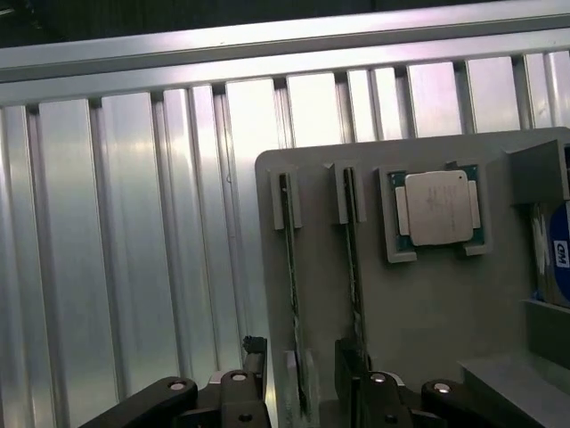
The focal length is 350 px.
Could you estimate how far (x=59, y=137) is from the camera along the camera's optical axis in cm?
22.2

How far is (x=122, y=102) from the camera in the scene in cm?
22.4

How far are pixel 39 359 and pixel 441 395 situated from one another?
0.776 ft

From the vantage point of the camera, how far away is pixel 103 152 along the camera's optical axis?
22.5 centimetres

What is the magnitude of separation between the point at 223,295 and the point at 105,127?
0.13 metres

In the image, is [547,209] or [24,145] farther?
[24,145]

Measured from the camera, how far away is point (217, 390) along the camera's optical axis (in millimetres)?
100

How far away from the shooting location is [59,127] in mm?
222

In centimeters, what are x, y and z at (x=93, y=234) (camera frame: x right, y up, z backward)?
(-12.1, -1.0, -22.1)

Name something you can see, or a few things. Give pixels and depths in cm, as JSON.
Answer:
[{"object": "ram", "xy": [290, 267], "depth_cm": 20.5}]

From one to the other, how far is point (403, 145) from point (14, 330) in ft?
0.89

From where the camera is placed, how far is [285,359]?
21.0 centimetres

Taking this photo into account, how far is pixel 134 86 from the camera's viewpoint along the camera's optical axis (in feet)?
0.73

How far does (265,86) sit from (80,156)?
12.7cm

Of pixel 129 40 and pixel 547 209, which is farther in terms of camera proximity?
pixel 129 40

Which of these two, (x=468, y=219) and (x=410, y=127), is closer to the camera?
(x=468, y=219)

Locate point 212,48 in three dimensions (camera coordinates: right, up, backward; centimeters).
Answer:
(-4.7, 11.0, -22.6)

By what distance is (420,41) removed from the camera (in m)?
0.23
